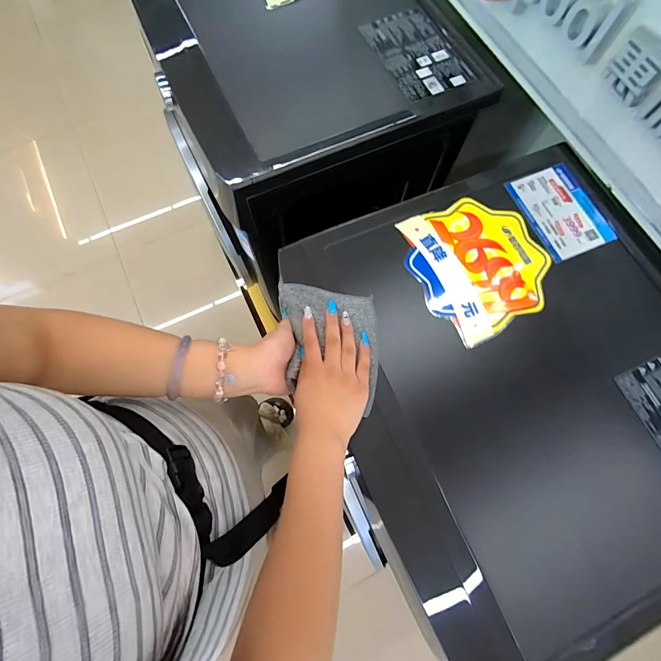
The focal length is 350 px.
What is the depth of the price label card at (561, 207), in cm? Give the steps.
Edges: (534, 172), (588, 251)
True size ≈ 14.4 cm
Size in pixels = √((588 - 534)² + (251 - 172)²) = 96 px
Depth = focal length × true size / size in pixels = 350 × 14.4 / 96 = 52.5 cm
